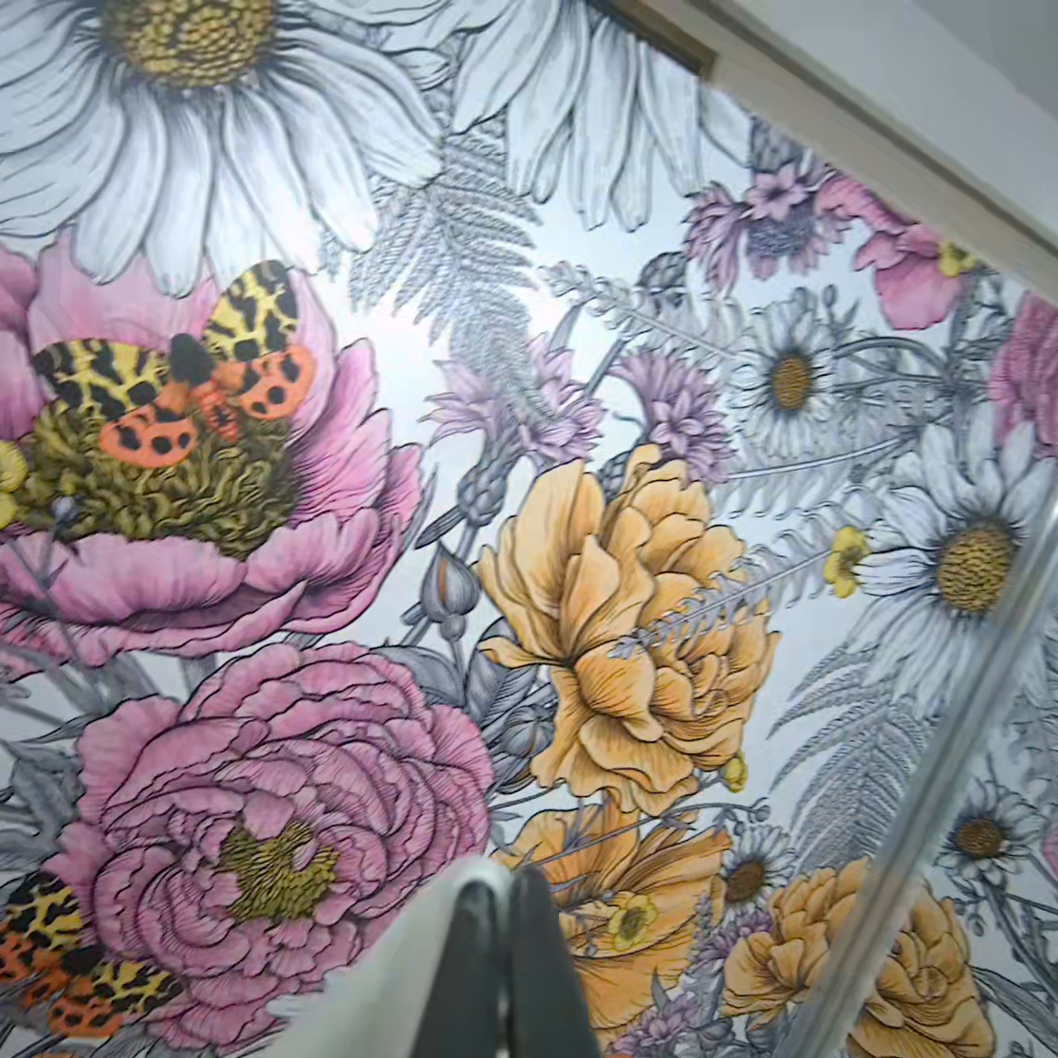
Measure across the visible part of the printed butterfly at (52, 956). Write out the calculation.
Physical size ≈ 13.0 cm
Edge pixels: (6, 916), (129, 1022)
Size in pixels = sqrt((129 - 6)^2 + (1022 - 916)^2) = 162 px
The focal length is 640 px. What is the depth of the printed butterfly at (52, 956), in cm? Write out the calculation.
Depth = focal length * physical size / size in pixels = 640 * 13.0 / 162 = 51.4 cm
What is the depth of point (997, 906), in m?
0.69
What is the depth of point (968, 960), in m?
0.71
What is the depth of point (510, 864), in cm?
59.9
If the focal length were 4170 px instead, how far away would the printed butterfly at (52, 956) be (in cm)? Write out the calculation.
Depth = focal length * physical size / size in pixels = 4170 * 13.0 / 162 = 334.6 cm
